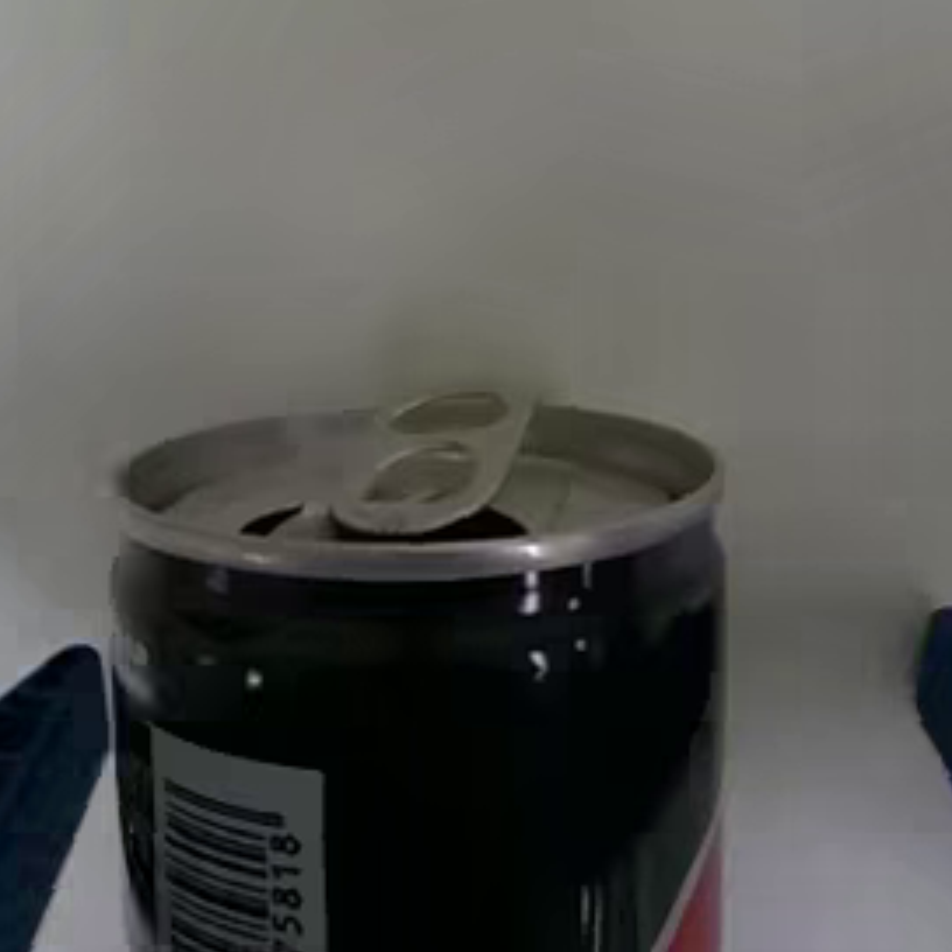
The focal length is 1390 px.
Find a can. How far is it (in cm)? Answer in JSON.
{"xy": [414, 904], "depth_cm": 9.6}
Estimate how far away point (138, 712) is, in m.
0.104
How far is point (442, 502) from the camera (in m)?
0.110
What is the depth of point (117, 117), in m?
0.147
